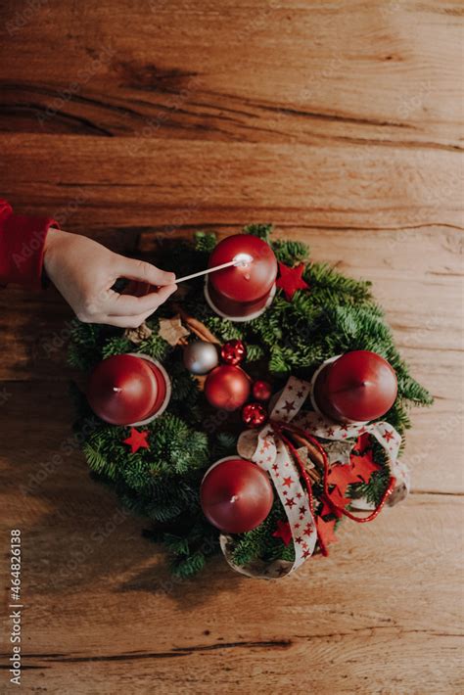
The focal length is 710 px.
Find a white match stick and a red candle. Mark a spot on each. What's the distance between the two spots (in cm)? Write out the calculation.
White match stick: at (219, 267), depth: about 56.2 cm
Red candle: at (242, 278), depth: about 57.2 cm
Difference across the image: about 2.0 cm
Depth difference = 57.2 - 56.2 = 1.0 cm
Total distance = sqrt(difference across the image^2 + depth difference^2) = sqrt(2.0^2 + 1.0^2) = 2.2 cm
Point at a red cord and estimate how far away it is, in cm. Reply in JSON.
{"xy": [325, 461], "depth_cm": 59.2}
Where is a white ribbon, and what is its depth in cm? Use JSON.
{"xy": [291, 473], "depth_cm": 59.6}
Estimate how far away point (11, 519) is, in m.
0.70
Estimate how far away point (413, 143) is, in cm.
76.5
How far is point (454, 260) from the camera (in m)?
0.75
